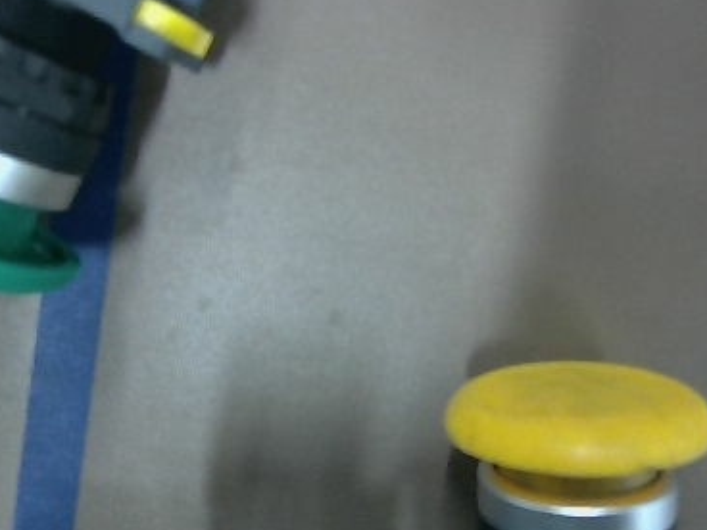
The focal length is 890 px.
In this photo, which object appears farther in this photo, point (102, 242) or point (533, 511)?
point (102, 242)

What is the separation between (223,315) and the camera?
14.8cm

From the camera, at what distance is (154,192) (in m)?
0.146

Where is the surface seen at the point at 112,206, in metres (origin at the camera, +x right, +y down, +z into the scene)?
(-0.038, -0.009, 0.147)

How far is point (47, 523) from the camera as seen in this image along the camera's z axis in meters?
0.156

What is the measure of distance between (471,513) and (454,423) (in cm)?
3.3

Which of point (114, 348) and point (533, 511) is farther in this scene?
point (114, 348)

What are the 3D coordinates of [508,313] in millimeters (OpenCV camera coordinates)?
(25, 8, 144)

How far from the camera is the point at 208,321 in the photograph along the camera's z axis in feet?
0.487

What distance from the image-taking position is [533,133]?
5.49 inches

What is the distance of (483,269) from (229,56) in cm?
5.2

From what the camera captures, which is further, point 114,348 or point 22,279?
point 114,348

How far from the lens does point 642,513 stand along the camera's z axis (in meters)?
0.116

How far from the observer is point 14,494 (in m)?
0.155

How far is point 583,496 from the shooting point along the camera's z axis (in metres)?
0.117

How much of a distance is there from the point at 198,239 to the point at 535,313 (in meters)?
0.056

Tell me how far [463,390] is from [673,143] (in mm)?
52

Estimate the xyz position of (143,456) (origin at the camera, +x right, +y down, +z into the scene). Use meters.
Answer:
(-0.035, 0.032, 0.153)

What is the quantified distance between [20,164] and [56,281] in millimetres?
17

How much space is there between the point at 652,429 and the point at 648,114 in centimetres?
5.2

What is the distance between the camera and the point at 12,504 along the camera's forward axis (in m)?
0.156
